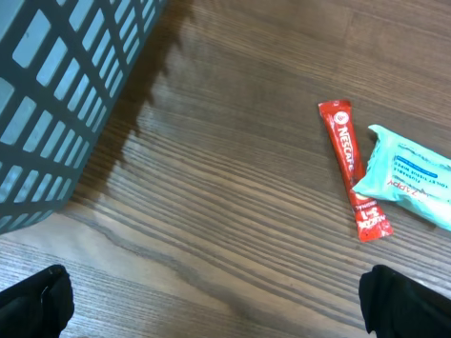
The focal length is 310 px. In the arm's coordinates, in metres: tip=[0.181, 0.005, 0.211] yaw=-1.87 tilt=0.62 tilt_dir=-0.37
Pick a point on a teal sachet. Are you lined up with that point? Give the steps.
Teal sachet: at (422, 179)
Where the gripper would land if lowered straight down: (209, 239)
Error right in the image ≈ 0.212 m
Error up in the image ≈ 0.061 m
Image right, in the arm's axes = (cos(yaw), sin(yaw)) = (cos(-1.87), sin(-1.87)) = (-0.295, -0.956)
Image up, in the arm's axes = (-sin(yaw), cos(yaw)) = (0.956, -0.295)
Move = error right × image right + error up × image up = 0.212 × (-0.295, -0.956) + 0.061 × (0.956, -0.295) = (-0.004, -0.221) m
New position = tip + move = (0.181, 0.005) + (-0.004, -0.221) = (0.177, -0.216) m
Length of the move = √((-0.004)² + (-0.221)²) = 0.221 m
Lined up (within 0.02 m)? 0.221 ≥ 0.02, so no
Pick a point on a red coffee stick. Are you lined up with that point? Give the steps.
Red coffee stick: at (353, 171)
Where the gripper would land if lowered straight down: (209, 239)
Error right in the image ≈ 0.151 m
Error up in the image ≈ 0.072 m
Image right, in the arm's axes = (cos(yaw), sin(yaw)) = (cos(-1.87), sin(-1.87)) = (-0.295, -0.956)
Image up, in the arm's axes = (-sin(yaw), cos(yaw)) = (0.956, -0.295)
Move = error right × image right + error up × image up = 0.151 × (-0.295, -0.956) + 0.072 × (0.956, -0.295) = (0.024, -0.166) m
New position = tip + move = (0.181, 0.005) + (0.024, -0.166) = (0.205, -0.161) m
Length of the move = √(0.024² + (-0.166)²) = 0.168 m
Lined up (within 0.02 m)? 0.168 ≥ 0.02, so no
